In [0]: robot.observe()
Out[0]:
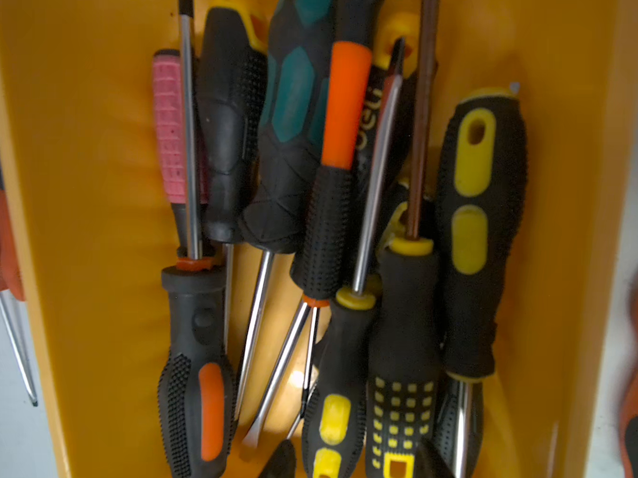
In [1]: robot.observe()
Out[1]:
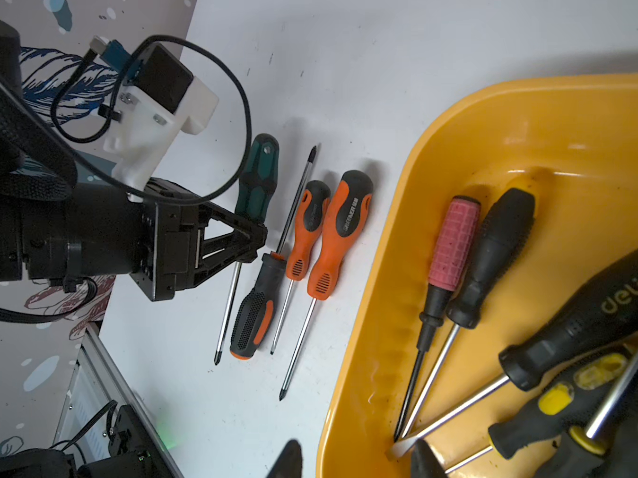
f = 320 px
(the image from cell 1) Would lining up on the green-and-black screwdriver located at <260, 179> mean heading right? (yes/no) No
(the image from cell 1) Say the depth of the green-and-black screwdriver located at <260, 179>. 10.6 in
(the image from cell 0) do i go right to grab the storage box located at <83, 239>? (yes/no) No
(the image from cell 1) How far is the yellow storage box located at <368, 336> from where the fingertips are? 3.5 in
